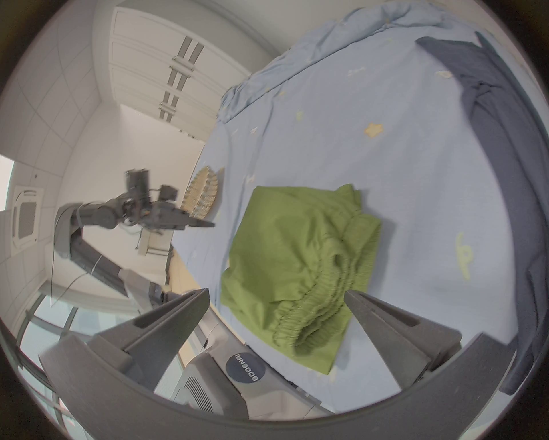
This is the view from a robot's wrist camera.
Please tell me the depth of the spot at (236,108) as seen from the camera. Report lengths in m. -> 0.757
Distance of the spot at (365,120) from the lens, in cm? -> 21.1
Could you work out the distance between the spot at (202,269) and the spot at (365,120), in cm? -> 62.0
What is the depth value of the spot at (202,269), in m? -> 0.486
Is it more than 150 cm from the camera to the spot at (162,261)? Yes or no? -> yes
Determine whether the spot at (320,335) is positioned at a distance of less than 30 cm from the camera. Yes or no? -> yes
